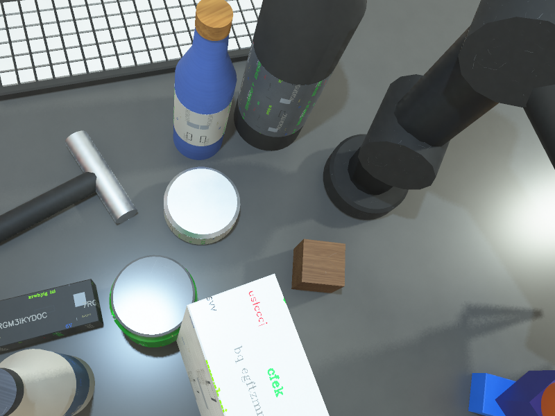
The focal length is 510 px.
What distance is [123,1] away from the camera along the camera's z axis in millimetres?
644

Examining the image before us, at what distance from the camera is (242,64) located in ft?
2.19

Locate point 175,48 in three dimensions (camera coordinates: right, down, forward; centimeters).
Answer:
(-12.8, -20.0, 63.4)

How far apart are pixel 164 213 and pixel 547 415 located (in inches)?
17.77

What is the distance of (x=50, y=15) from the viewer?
2.012 feet

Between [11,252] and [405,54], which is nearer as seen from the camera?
[11,252]

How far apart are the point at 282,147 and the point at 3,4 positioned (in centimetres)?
37.5

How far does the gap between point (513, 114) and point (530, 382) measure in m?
0.38

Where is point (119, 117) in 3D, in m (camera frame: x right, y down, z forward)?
(-0.190, -0.109, 0.609)

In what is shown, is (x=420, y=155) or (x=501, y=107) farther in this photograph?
(x=501, y=107)

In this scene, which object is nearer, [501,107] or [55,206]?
[55,206]

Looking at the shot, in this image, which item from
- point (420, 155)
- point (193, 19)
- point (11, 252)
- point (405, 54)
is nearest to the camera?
point (420, 155)

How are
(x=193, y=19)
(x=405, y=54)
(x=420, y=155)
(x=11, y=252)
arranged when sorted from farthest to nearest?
(x=405, y=54), (x=193, y=19), (x=11, y=252), (x=420, y=155)

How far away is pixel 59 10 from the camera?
61.8 centimetres

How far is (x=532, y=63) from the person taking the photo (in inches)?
12.96

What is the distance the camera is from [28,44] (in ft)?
1.97

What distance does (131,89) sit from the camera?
0.62 metres

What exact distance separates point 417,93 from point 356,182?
0.558ft

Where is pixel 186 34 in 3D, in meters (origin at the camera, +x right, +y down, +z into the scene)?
(-0.116, -0.221, 0.644)

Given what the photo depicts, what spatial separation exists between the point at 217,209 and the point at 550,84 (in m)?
0.34

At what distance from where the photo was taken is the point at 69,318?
0.49 m

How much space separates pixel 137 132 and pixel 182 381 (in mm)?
293

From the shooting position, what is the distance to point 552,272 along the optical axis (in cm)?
66.6
